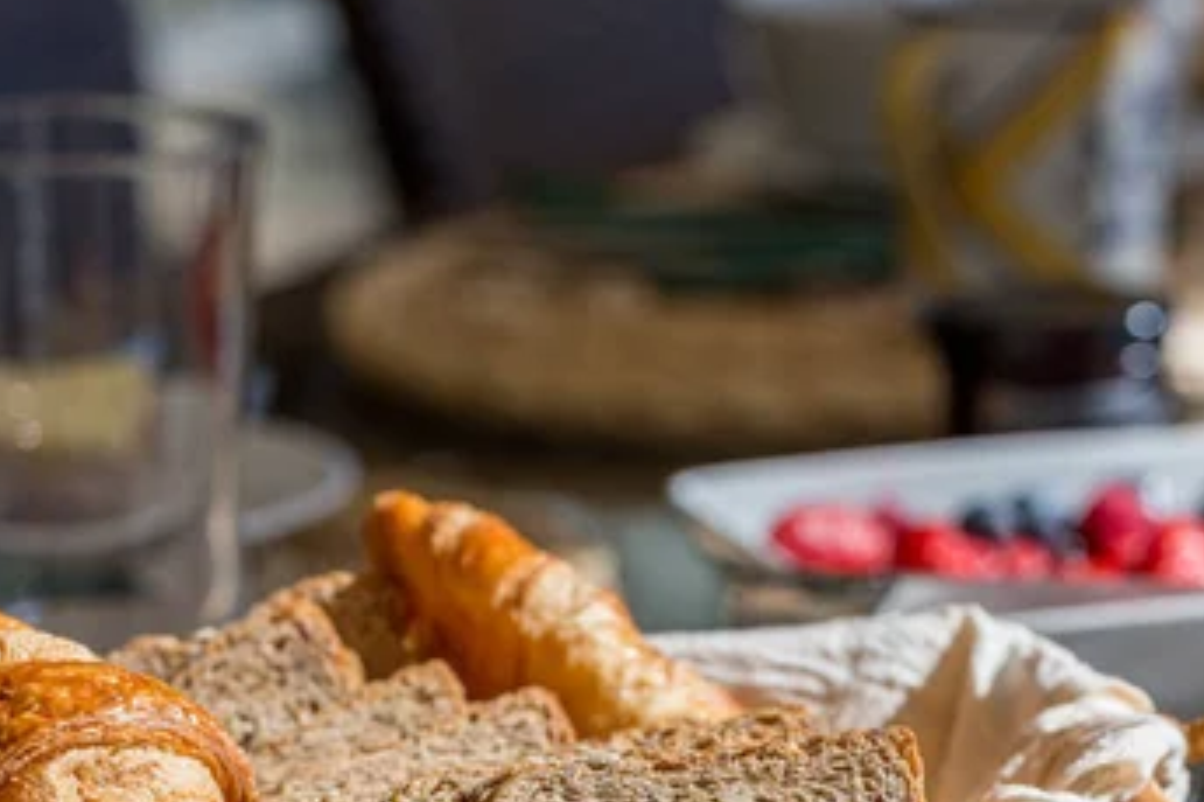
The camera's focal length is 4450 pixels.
* **the round woven mat at 855,341 depth from viewpoint (cm):** 145.1
* **camera range to the white plate at 267,506 (cm):** 125.5
* **extra depth of the drinking glass at 89,355 over the spot at 355,653 (cm):** 22.6
